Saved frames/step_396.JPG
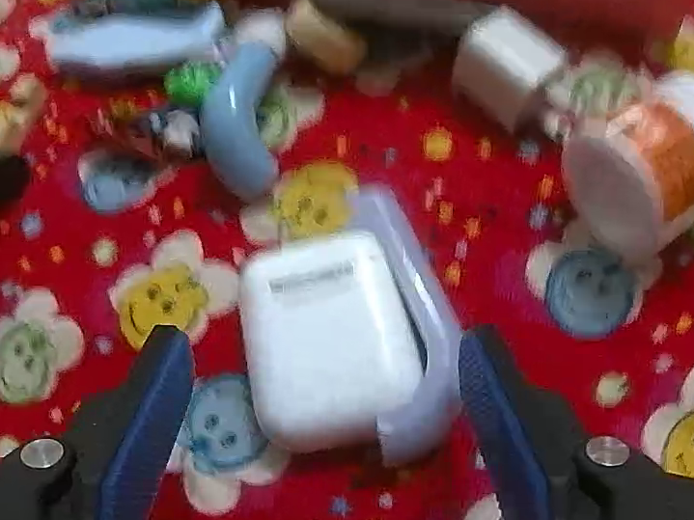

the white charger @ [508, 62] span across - 3.3 cm.
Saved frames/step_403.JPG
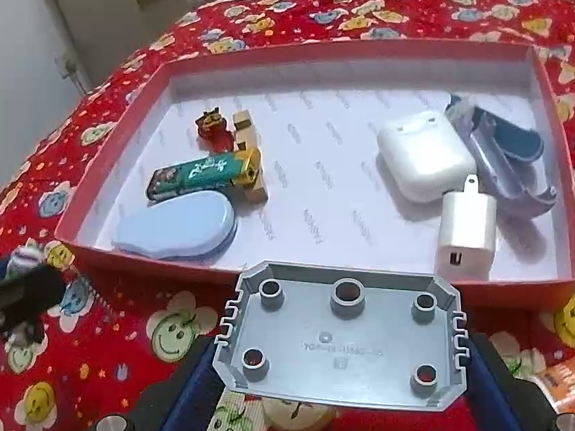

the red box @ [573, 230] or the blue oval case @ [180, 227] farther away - The blue oval case.
